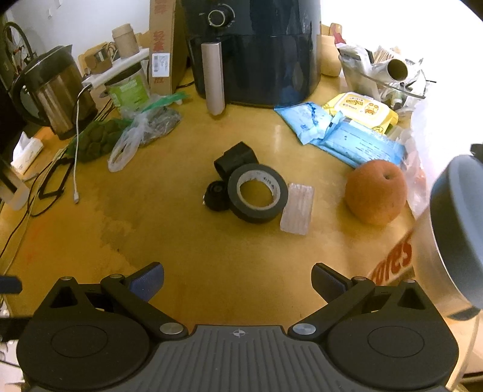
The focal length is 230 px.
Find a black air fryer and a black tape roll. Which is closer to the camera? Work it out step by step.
Black air fryer: at (254, 51), depth ≈ 30.4 cm
Black tape roll: at (252, 214), depth ≈ 24.9 cm
Depths: 24.9 < 30.4
Closer: black tape roll
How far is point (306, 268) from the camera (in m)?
0.23
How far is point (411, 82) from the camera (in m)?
0.26
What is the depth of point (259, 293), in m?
0.22
